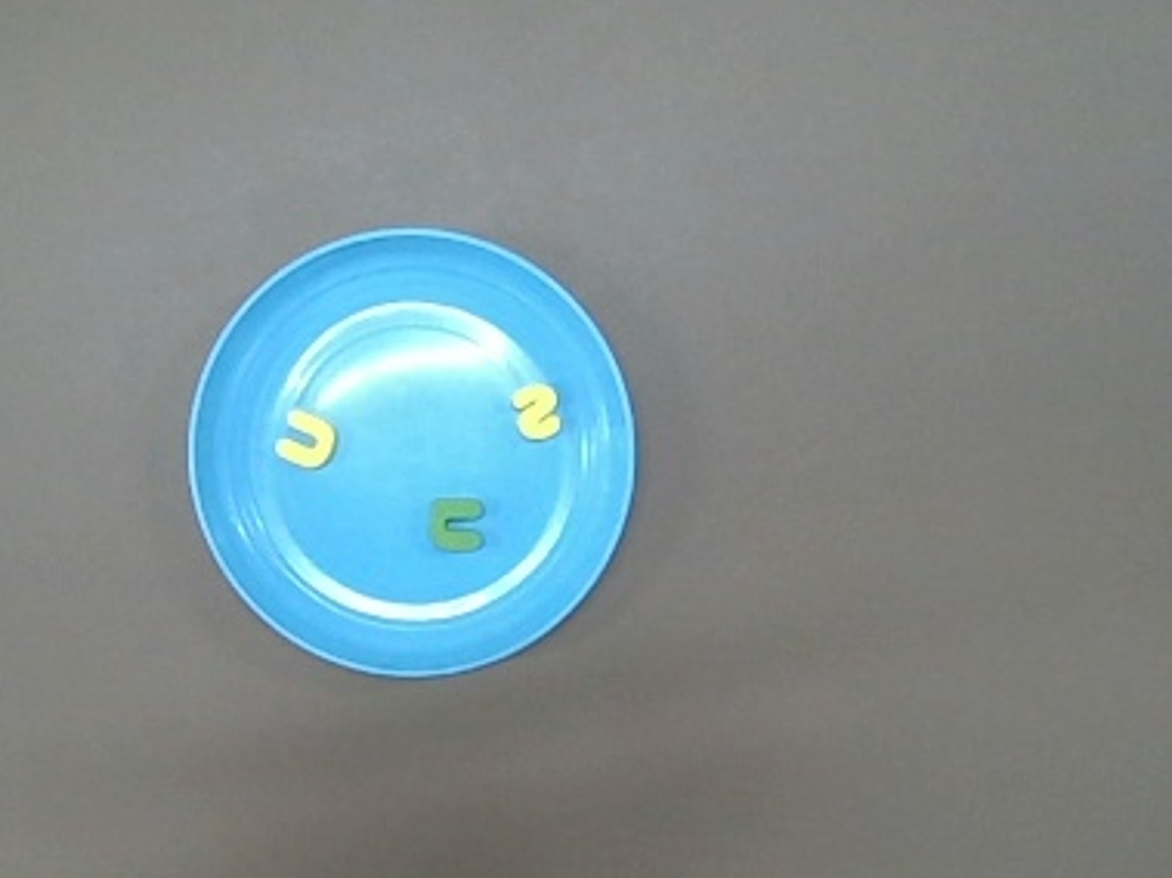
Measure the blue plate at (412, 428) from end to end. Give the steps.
Real span ≈ 19.7 cm
Endpoints: (411, 230), (411, 675)
Apparent span = 675 - 230 = 445 px
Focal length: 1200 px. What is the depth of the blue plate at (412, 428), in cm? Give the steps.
Depth = focal length · real span / apparent span = 1200 · 19.7 / 445 = 53.1 cm
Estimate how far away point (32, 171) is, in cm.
54.1
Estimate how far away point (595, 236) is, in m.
0.541
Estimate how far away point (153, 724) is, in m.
0.569
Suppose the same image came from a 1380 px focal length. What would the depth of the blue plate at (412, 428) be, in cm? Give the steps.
Depth = focal length · real span / apparent span = 1380 · 19.7 / 445 = 61.1 cm
